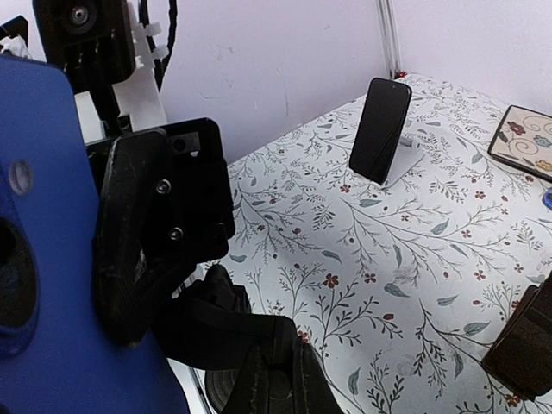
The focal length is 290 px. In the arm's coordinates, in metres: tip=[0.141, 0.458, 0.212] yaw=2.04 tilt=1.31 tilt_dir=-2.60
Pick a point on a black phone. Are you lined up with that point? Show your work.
Black phone: at (388, 98)
Going straight down, the gripper lands at: (281, 355)
Error right in the picture ~ 0.141 m
Error up in the picture ~ 0.339 m
Picture right, in the arm's axes = (cos(yaw), sin(yaw)) = (cos(2.04), sin(2.04)) = (-0.452, 0.892)
Picture up, in the arm's axes = (-sin(yaw), cos(yaw)) = (-0.892, -0.452)
Move = error right * picture right + error up * picture up = 0.141 * (-0.452, 0.892) + 0.339 * (-0.892, -0.452) = (-0.366, -0.027) m
New position = tip + move = (0.141, 0.458) + (-0.366, -0.027) = (-0.225, 0.431) m
Length of the move = sqrt((-0.366)**2 + (-0.027)**2) = 0.367 m
Lined up (within 0.02 m)? 0.367 >= 0.02, so no
